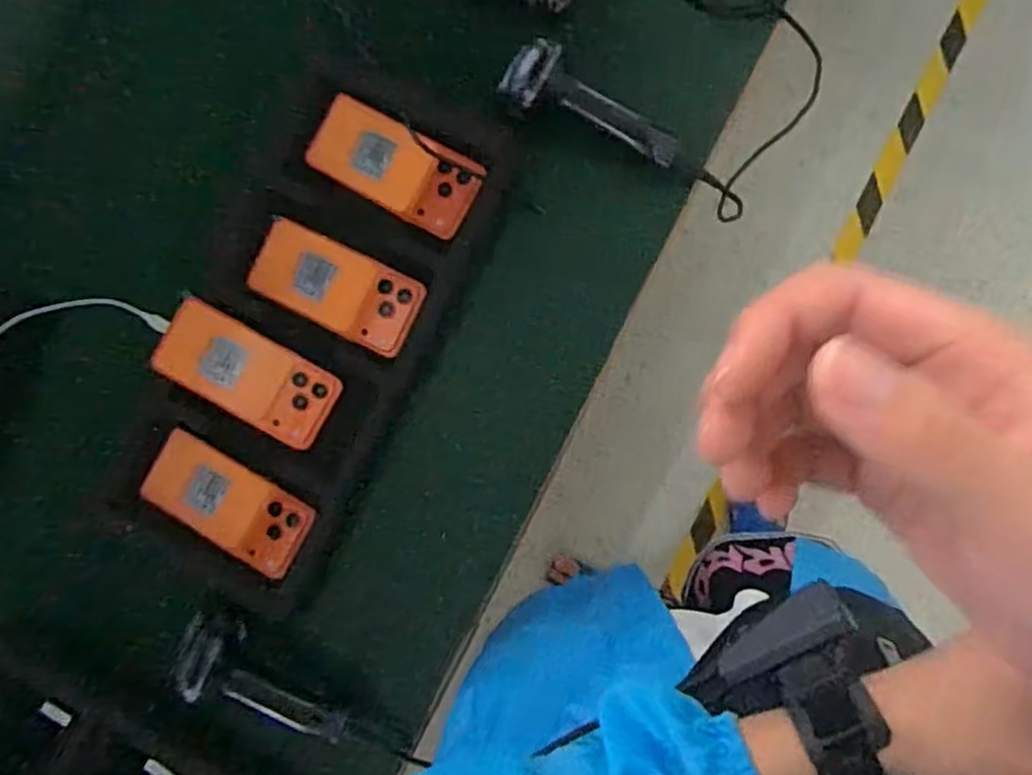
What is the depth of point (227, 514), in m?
0.727
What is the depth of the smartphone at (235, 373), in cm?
72.8
